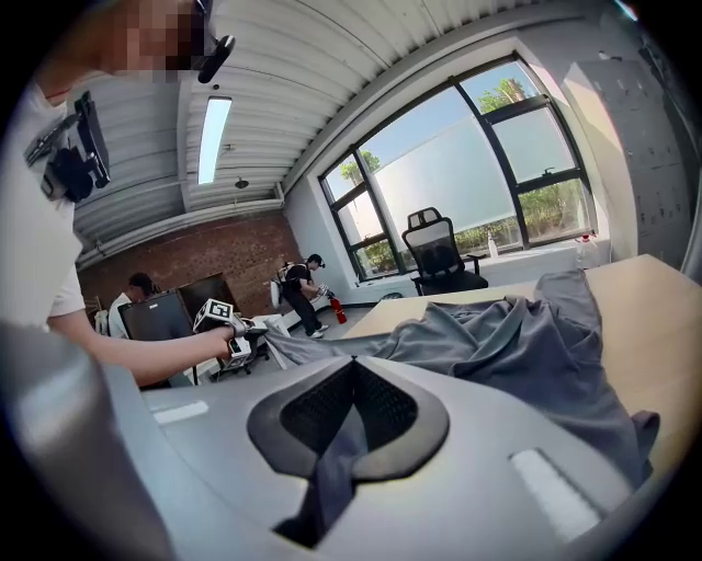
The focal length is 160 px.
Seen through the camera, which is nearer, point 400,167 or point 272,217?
point 400,167

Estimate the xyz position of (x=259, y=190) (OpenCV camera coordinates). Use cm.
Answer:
(-185.7, -162.3, 264.5)

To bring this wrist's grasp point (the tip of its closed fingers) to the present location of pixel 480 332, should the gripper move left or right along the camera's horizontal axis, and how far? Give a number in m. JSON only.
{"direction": "right", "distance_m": 0.238}

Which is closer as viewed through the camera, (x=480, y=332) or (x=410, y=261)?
(x=480, y=332)

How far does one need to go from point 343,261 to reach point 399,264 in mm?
951

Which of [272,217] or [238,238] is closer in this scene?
[238,238]

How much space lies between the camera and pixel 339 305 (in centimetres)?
244.3

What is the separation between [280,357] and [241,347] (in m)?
1.474

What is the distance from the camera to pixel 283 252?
10.052ft

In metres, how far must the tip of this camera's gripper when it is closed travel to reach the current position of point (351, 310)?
2.766

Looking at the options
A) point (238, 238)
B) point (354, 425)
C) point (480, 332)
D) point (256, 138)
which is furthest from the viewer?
point (238, 238)

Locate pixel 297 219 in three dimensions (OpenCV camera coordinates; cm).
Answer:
(-116.3, -109.2, 301.2)

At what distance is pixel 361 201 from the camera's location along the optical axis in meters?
2.402

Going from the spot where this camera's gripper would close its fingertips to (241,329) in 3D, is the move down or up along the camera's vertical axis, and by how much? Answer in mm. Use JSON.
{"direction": "down", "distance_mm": 72}

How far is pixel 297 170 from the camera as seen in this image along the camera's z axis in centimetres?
239.9

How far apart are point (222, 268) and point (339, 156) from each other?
8.583 feet

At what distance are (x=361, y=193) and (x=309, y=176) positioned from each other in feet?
3.263

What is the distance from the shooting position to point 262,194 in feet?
9.223

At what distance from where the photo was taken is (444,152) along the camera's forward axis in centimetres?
150.4

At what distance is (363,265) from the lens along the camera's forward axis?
9.412 feet

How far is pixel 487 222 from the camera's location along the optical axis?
1527 millimetres

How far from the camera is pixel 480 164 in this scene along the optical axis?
132.5 cm

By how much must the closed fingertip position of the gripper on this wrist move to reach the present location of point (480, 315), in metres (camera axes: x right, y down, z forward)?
(0.263, 0.029, 0.185)

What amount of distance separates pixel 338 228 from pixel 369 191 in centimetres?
85.1

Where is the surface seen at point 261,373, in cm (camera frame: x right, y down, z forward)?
(-122.5, 124.6, 175.0)

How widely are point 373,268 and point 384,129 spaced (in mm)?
2104

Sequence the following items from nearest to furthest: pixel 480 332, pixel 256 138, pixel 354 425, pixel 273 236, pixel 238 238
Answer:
pixel 354 425
pixel 480 332
pixel 256 138
pixel 238 238
pixel 273 236
